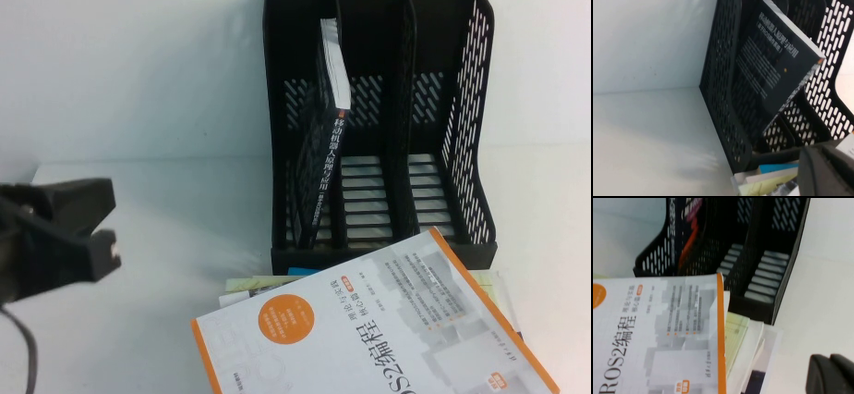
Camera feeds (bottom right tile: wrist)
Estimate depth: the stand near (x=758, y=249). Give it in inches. Its depth is about 23.2 in.
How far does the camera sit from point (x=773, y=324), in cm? I'd estimate 46.1 cm.
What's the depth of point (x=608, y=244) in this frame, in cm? I'd estimate 61.4 cm.
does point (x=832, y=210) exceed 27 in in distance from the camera No
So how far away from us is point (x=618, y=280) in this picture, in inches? Depth: 14.6 in.
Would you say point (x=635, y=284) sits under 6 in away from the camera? No
